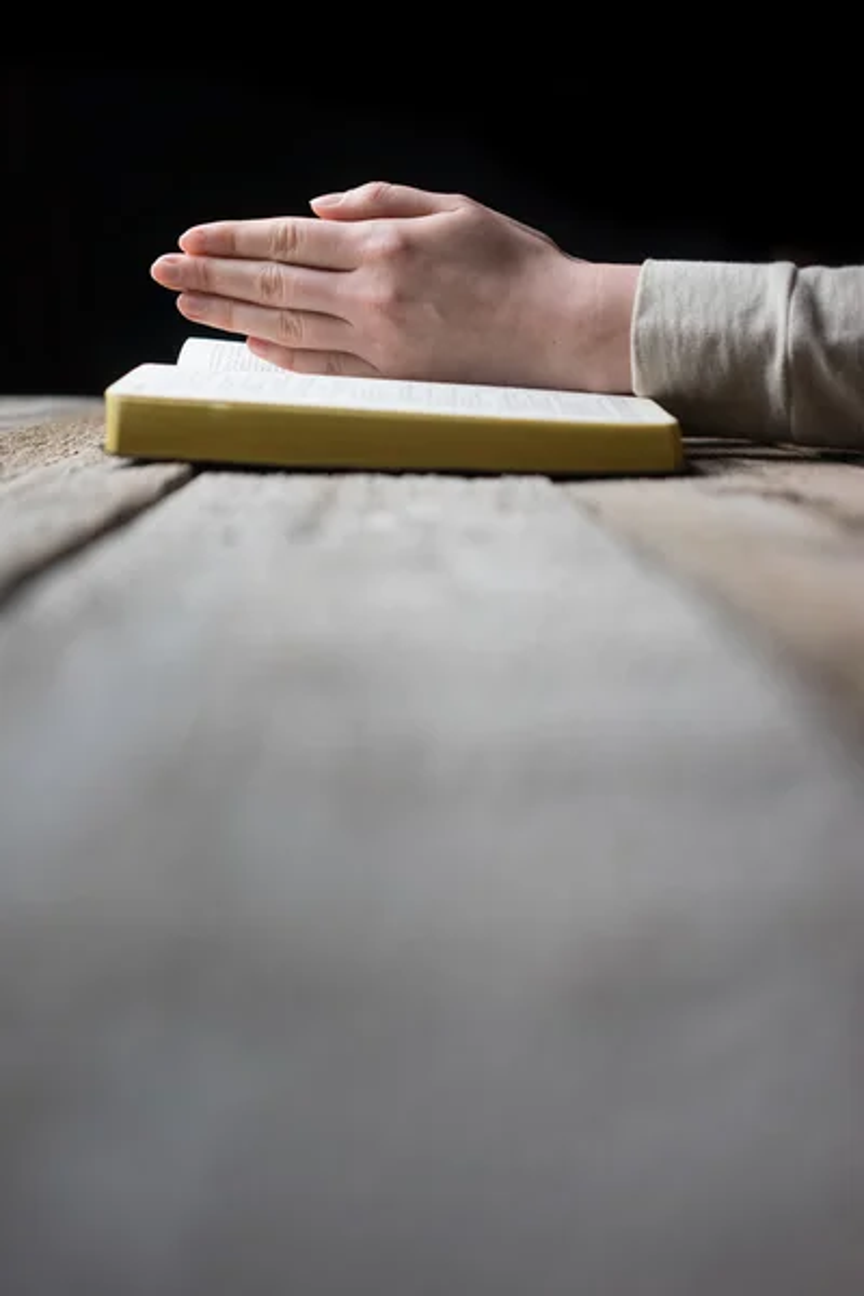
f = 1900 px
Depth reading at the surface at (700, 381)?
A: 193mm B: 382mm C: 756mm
C
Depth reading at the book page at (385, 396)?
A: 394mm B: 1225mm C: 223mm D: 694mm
D
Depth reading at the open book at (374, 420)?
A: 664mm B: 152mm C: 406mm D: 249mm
A
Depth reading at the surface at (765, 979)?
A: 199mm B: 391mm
B
